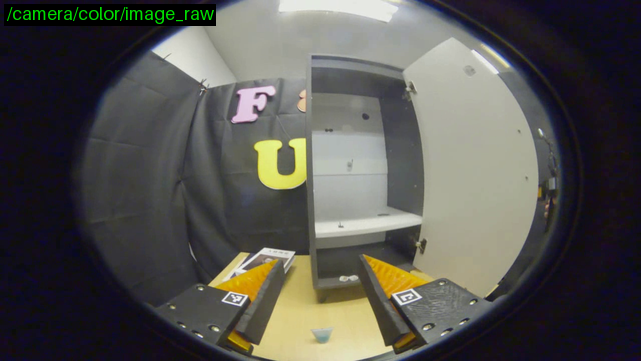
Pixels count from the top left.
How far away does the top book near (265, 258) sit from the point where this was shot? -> 63.0 cm
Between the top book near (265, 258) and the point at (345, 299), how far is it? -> 40.6 cm
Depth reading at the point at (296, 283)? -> 59.4 cm
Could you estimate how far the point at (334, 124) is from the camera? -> 72.1 cm
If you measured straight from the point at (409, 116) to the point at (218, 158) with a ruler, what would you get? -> 107.0 cm
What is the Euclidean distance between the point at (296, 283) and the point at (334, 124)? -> 86.7 cm
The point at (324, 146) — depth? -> 71.6 cm
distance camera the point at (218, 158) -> 86.8 cm
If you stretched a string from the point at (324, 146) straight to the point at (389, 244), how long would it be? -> 61.5 cm
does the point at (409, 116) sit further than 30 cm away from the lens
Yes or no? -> Yes
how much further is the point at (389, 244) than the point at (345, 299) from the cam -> 20.6 cm
